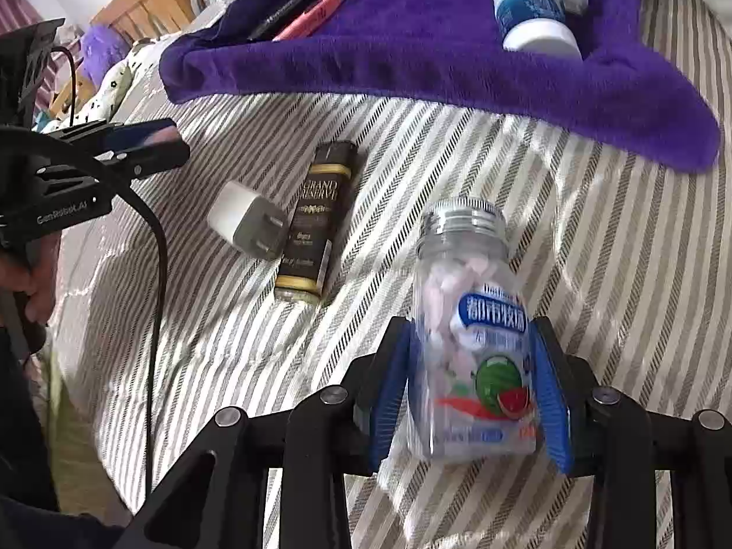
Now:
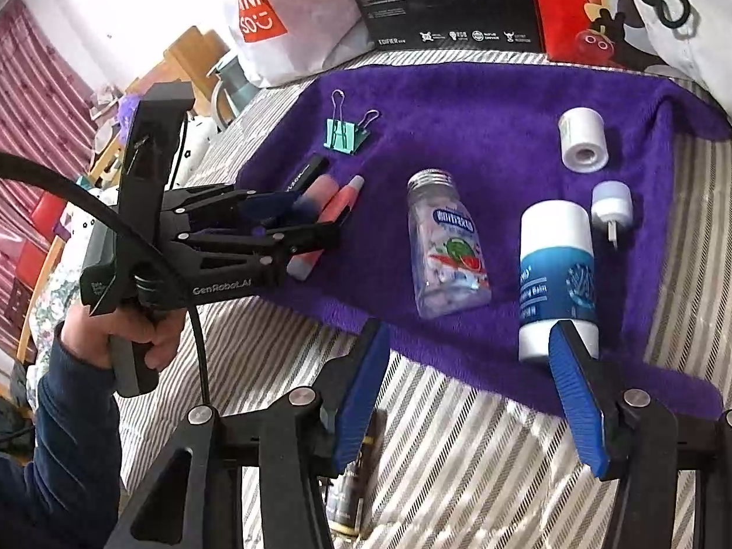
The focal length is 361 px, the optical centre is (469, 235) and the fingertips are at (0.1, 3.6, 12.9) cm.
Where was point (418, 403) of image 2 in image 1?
[403, 136]
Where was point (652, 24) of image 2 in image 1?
out of view
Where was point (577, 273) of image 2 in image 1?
out of view
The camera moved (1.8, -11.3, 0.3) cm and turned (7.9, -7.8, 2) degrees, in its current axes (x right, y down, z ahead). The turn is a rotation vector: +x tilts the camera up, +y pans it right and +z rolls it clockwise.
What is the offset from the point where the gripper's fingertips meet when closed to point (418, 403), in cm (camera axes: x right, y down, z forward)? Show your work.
Same point in image 1: (403, 136)
Lens distortion: too large to triangulate
Estimated depth ≈ 17.4 cm
Right of the camera ≈ -2.7 cm
Down from the camera ≈ 8.9 cm
Offset = (right, down, depth) - fingertips = (-2.7, 8.9, 17.4) - (0.1, 3.6, 12.9) = (-2.8, 5.3, 4.5) cm
Between the fingers? no
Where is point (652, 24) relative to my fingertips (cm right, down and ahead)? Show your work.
Same point in image 1: out of view, so can't triangulate
Estimated depth ≈ 17.2 cm
Right of the camera ≈ 11.1 cm
Down from the camera ≈ -12.9 cm
Offset = (right, down, depth) - fingertips = (11.1, -12.9, 17.2) - (0.1, 3.6, 12.9) = (11.0, -16.5, 4.3) cm
Between the fingers? no
